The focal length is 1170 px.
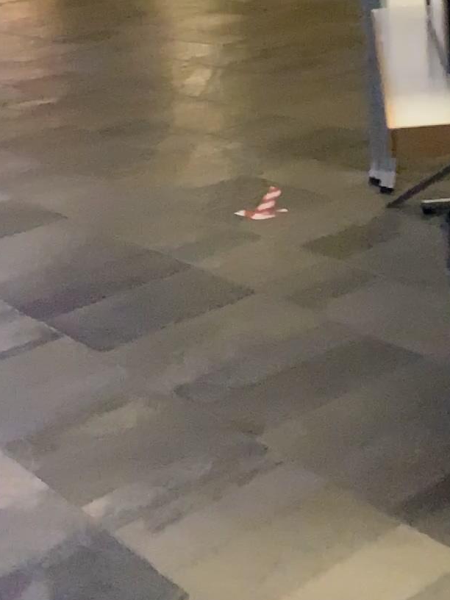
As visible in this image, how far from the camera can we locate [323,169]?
15.7 ft

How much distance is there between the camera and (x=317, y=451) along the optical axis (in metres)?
2.75

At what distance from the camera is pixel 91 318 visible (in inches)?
142

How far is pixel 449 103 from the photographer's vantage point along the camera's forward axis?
269 centimetres

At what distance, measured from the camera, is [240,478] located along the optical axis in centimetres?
268

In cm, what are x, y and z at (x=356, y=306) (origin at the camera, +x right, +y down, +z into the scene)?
(39, 2, 349)

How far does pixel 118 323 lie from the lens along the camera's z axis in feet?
11.6

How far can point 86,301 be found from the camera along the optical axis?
3.74 metres

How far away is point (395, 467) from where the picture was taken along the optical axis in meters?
2.65

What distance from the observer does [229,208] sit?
14.6 feet
